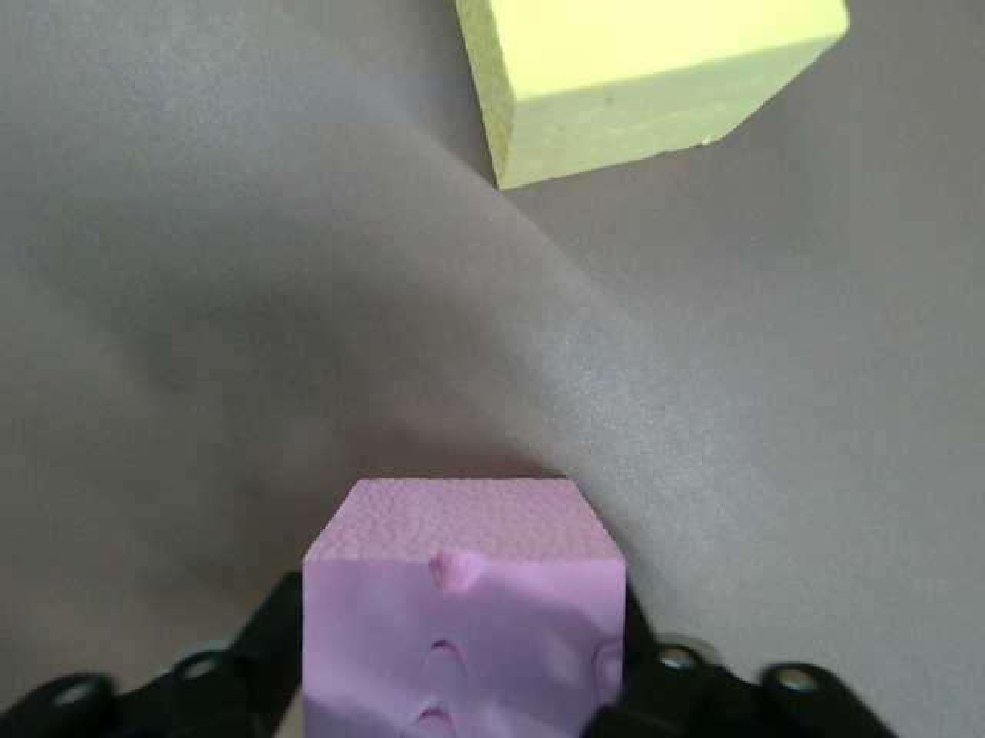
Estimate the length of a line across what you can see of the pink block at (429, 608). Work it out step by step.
Physical size ~ 5.9 cm
Opposite edges: (305, 608), (624, 608)
Size in pixels = 624 - 305 = 319 px
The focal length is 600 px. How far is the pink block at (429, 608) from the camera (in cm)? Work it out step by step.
Distance from the camera = focal length * physical size / size in pixels = 600 * 5.9 / 319 = 11.1 cm
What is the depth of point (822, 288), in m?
0.168
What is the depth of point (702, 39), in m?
0.106
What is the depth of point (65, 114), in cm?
15.7
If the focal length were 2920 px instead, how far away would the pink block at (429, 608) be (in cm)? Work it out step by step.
Distance from the camera = focal length * physical size / size in pixels = 2920 * 5.9 / 319 = 54.0 cm
